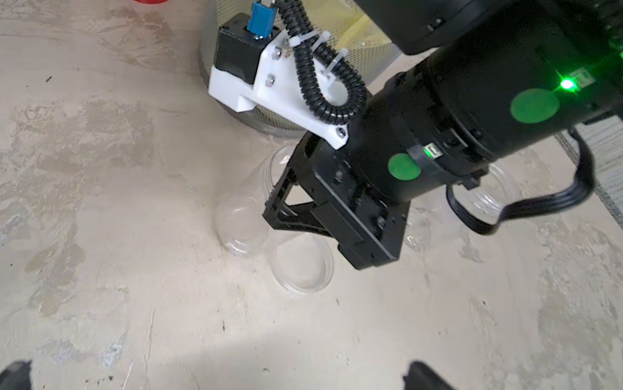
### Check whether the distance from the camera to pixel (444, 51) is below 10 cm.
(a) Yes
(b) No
(b)

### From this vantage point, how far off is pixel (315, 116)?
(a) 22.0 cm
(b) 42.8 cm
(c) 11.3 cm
(a)

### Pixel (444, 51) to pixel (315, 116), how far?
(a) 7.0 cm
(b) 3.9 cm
(a)

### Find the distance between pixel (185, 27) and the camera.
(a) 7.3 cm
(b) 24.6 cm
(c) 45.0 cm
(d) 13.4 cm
(c)

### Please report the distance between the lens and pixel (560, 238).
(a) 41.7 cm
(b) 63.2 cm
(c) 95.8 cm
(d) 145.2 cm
(b)

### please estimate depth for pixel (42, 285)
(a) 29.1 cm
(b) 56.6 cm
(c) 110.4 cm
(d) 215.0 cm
(a)

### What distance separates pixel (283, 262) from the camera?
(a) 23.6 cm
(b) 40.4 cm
(b)

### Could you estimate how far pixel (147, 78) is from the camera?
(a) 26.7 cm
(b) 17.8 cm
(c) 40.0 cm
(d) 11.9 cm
(c)

